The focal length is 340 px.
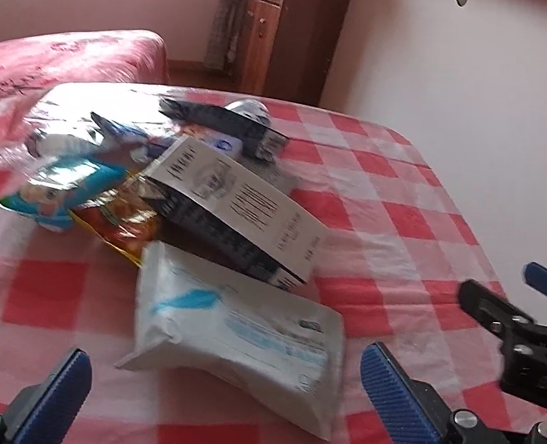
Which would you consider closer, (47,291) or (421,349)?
(47,291)

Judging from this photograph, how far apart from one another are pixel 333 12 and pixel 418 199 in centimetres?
133.3

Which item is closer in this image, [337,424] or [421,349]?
[337,424]

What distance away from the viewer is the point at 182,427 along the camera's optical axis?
152 mm

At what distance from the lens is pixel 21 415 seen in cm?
5.6

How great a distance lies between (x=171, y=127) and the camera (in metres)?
0.29

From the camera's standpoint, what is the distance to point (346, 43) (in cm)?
136.2

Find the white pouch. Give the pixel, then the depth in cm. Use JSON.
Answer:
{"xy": [238, 334], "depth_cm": 17.2}

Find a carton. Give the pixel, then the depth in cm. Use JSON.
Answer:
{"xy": [230, 209], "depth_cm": 22.3}

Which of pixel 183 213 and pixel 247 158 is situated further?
pixel 247 158

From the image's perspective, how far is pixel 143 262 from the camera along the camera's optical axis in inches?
7.76

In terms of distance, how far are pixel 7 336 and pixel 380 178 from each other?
0.42 m

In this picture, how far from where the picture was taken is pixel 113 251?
8.92 inches

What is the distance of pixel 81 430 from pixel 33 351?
0.06 metres

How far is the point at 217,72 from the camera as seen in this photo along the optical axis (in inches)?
94.11

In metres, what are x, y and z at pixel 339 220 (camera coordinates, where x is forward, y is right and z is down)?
(0.323, 0.064, -0.002)

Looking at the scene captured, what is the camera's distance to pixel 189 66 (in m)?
2.37

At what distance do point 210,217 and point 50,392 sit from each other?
156mm

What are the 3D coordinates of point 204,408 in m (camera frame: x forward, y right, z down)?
(0.164, -0.036, 0.105)
